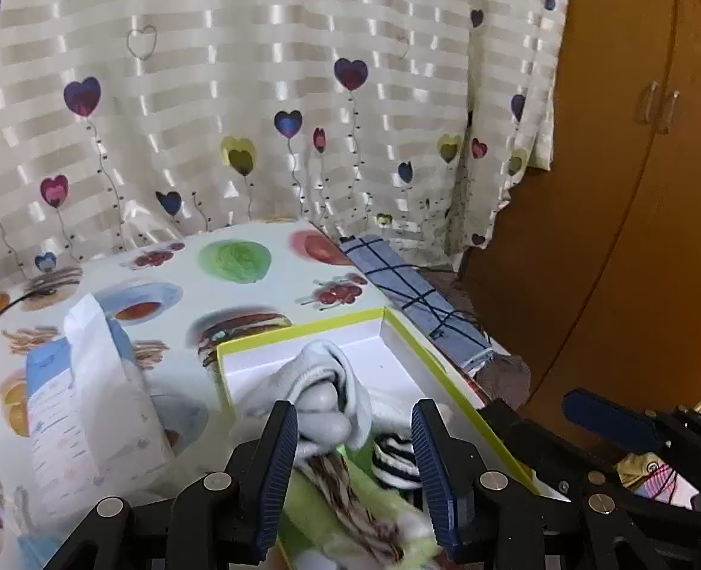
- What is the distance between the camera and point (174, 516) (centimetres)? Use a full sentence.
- The photo places point (174, 516) at a depth of 5.9 centimetres.
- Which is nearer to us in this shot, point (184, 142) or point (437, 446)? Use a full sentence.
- Comparing point (184, 142) with point (437, 446), the nearer to the camera is point (437, 446).
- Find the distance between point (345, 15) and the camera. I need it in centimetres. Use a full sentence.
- Relative to the camera, point (345, 15) sits at a depth of 52.3 centimetres.
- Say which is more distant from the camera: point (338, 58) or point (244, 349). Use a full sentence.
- Between point (338, 58) and point (244, 349), the more distant from the lens is point (338, 58).
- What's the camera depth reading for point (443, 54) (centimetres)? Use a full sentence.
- The depth of point (443, 54) is 64.1 centimetres.
